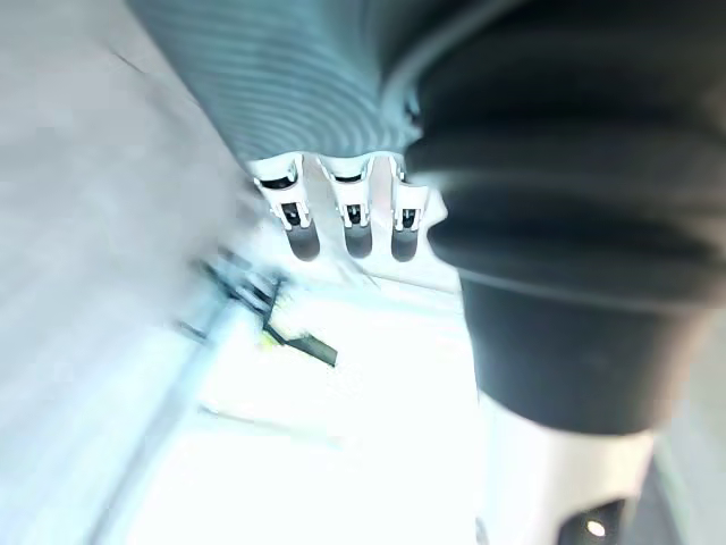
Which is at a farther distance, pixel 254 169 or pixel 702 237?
pixel 254 169

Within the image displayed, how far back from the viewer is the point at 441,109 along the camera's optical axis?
6.1 centimetres

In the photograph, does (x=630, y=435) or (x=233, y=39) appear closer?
(x=233, y=39)

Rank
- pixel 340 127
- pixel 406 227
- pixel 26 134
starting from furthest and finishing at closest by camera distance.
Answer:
pixel 26 134 → pixel 406 227 → pixel 340 127

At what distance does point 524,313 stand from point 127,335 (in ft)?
4.379

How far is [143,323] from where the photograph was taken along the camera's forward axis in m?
1.180

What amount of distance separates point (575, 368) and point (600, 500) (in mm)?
56

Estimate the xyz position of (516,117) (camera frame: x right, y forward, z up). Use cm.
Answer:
(2.3, 5.4, 2.6)

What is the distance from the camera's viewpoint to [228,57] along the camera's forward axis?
0.067 m

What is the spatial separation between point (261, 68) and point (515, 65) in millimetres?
48

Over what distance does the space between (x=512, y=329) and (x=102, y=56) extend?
41.81 inches

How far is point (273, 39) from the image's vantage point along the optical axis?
6.3 centimetres

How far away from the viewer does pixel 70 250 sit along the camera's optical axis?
80.6 cm

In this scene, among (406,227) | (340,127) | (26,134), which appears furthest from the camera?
(26,134)

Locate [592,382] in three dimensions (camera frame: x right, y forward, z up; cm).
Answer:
(4.5, 7.0, -2.0)

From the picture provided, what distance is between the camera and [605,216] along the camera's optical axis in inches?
2.13

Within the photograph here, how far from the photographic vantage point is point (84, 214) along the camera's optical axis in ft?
2.696

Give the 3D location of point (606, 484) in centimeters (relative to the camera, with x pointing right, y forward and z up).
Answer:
(6.4, 9.4, -5.5)

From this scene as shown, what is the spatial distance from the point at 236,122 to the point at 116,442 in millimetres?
1532

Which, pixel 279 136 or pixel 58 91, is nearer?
pixel 279 136

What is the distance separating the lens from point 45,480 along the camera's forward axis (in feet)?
2.945

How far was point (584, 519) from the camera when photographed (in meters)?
0.092

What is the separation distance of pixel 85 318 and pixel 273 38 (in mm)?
1136
